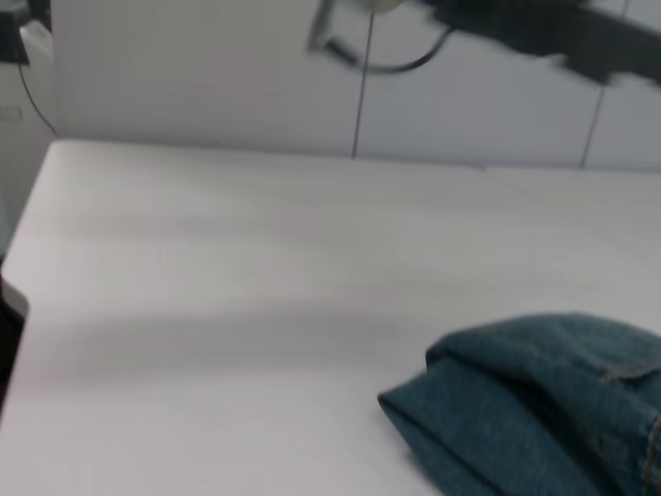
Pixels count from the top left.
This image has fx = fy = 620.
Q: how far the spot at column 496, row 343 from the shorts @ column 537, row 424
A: 44 millimeters
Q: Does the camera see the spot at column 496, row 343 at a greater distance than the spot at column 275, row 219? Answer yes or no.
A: no
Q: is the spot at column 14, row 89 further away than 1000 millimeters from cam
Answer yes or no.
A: yes
